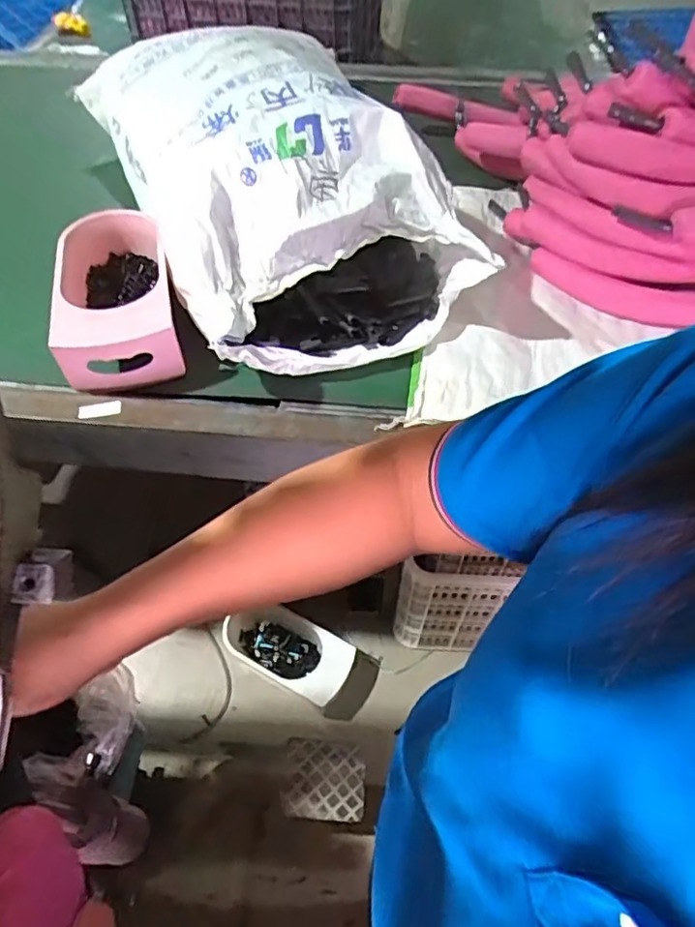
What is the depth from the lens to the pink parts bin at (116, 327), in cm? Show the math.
Edges: (115, 210), (115, 392)
Physical span parallel to the image plane ≈ 26.1 cm
Apparent span = 392 − 210 = 182 px
Focal length ≈ 600 px
Depth = focal length × physical span / apparent span = 600 × 26.1 / 182 = 86.0 cm
